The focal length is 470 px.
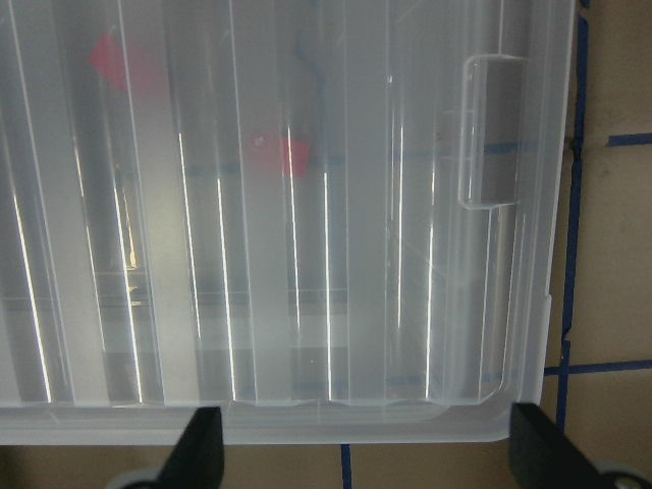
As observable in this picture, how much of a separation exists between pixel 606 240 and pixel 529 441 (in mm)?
410

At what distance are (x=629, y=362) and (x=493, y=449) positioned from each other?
175 mm

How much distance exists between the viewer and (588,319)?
49.1cm

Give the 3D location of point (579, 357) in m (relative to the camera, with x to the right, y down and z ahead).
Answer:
(0.264, 0.124, 0.502)

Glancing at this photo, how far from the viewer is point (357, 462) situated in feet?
1.750

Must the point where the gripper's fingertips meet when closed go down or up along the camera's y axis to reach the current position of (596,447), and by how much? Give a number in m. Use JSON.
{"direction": "down", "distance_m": 0.173}

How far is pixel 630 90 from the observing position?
43.8 centimetres

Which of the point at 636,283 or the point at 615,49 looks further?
the point at 636,283

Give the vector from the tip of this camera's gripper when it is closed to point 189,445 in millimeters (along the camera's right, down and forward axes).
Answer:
(-47, -8, -39)

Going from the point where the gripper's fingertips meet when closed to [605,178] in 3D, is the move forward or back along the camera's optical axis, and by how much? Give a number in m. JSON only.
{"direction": "forward", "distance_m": 0.298}

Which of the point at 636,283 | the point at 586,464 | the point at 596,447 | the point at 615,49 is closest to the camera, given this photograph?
the point at 586,464

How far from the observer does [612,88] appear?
0.438 m

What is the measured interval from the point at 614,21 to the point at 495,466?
1.555 ft

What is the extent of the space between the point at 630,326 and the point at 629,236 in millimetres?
98

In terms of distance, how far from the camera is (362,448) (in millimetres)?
530

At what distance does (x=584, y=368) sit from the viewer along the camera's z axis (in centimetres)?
50.5

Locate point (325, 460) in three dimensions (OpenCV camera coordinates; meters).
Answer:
(-0.008, 0.249, 0.533)

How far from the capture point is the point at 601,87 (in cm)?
43.7

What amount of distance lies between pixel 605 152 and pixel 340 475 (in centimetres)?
44.3

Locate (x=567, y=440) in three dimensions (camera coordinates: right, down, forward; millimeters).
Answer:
(61, 51, 121)

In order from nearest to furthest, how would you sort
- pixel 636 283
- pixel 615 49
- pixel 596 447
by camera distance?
1. pixel 615 49
2. pixel 636 283
3. pixel 596 447

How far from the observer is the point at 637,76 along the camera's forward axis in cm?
43.5

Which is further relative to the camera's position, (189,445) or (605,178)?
(605,178)

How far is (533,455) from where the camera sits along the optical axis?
0.128m

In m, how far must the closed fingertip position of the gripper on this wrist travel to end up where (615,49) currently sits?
0.437
